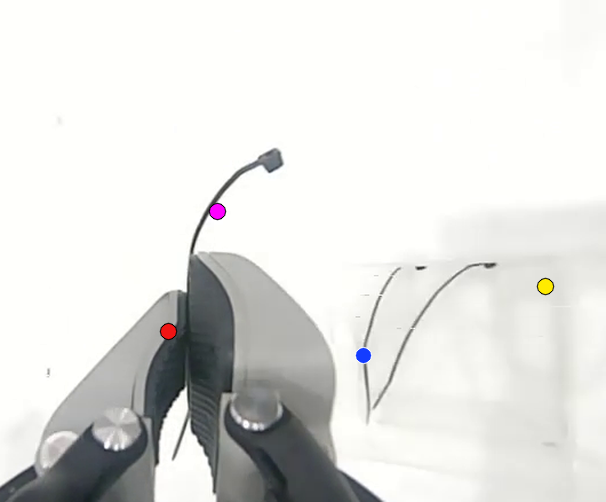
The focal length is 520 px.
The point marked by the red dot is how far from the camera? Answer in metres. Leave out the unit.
0.106
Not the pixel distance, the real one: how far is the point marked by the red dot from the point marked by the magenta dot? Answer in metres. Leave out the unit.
0.215
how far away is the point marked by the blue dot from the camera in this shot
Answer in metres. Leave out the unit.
0.287
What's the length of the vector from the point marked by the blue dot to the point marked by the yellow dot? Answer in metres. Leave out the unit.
0.090
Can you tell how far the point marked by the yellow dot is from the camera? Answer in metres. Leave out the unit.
0.255
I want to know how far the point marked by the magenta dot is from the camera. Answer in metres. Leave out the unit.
0.315
